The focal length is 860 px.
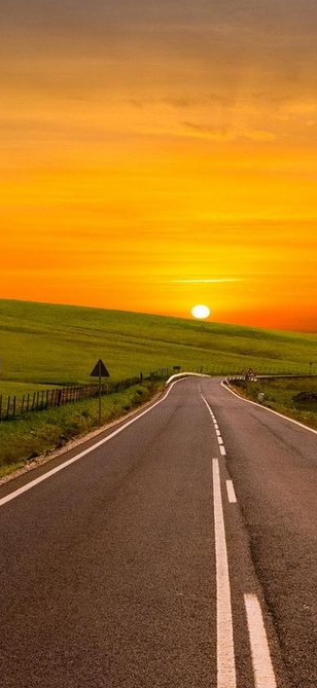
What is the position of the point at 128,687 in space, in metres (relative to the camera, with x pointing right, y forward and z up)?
(-0.21, 5.68, -2.32)

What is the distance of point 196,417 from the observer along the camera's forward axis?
3678 centimetres

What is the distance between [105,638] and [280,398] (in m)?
59.1

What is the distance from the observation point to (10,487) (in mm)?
15597

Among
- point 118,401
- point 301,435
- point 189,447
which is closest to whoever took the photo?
point 189,447

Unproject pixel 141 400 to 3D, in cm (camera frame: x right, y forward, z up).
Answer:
(-104, 5305, -354)

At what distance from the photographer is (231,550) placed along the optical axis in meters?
10.1

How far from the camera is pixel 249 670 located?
19.7 feet

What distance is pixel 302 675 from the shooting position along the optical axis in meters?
5.89

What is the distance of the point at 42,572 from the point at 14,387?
65.1m

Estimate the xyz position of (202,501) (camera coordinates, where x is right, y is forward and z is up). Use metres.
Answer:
(0.71, 13.81, -2.56)

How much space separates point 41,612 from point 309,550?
3.73m

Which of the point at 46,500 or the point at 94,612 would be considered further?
the point at 46,500

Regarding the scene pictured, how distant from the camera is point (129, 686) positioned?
5.71m

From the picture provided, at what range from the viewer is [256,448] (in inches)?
912

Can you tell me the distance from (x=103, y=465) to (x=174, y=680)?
1298 centimetres

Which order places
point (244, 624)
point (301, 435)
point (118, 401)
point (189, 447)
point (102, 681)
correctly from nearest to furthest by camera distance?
point (102, 681), point (244, 624), point (189, 447), point (301, 435), point (118, 401)

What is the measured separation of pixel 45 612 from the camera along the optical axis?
7.52 m

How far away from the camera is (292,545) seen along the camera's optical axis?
10307 mm

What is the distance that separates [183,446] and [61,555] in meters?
13.8

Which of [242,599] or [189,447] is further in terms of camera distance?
[189,447]

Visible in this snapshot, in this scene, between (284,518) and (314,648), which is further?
(284,518)

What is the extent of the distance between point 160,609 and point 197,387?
64.4m
